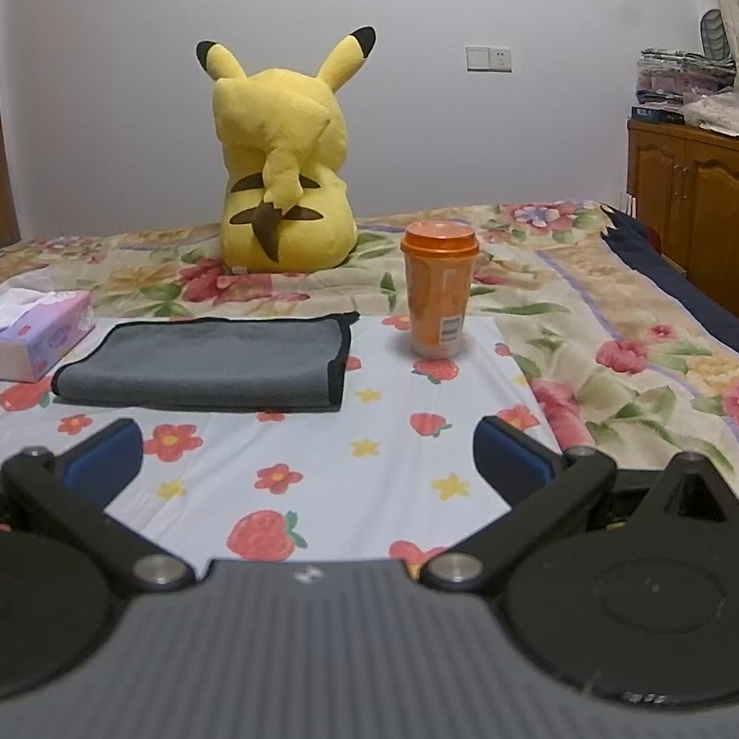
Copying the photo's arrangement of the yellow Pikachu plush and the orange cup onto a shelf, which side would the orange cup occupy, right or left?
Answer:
right
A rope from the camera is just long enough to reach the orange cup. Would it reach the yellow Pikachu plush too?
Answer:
no
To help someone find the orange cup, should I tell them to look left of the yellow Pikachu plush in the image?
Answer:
no
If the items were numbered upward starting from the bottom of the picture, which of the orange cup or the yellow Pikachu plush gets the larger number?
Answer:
the yellow Pikachu plush
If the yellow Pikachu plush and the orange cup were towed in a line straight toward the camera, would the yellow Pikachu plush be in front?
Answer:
no
